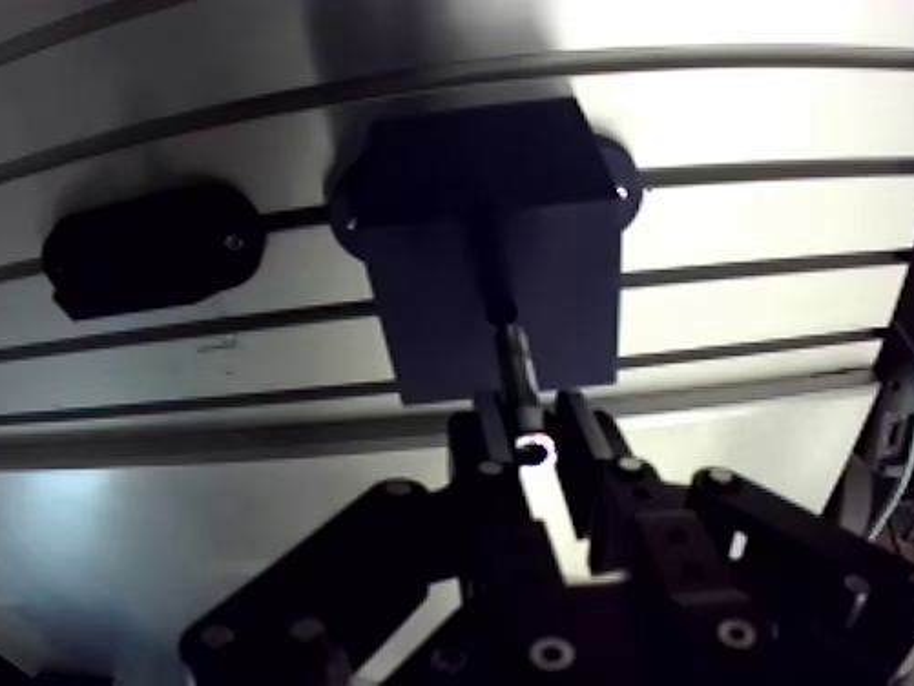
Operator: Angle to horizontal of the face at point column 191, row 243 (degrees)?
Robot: 20
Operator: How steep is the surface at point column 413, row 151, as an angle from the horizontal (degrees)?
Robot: 88
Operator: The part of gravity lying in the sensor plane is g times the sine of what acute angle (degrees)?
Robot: 41
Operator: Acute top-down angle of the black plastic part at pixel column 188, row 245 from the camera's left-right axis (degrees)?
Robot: 6
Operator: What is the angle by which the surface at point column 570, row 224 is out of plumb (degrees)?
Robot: 89
